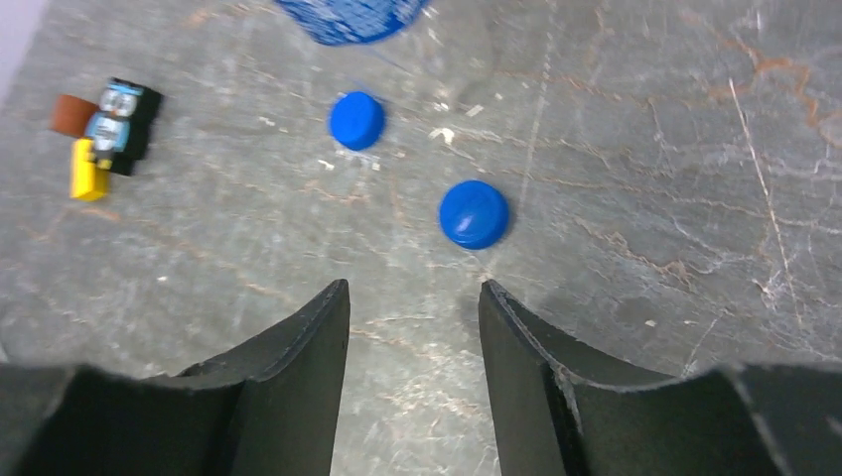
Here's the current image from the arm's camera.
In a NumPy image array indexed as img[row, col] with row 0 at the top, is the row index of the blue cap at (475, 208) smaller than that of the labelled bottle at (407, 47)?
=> No.
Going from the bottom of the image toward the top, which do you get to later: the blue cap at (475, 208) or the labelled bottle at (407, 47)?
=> The labelled bottle.
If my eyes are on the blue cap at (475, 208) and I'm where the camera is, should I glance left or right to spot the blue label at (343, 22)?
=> Left.
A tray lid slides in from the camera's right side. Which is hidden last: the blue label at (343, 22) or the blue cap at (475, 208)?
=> The blue label.
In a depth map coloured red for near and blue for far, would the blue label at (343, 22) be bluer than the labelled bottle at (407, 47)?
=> No.
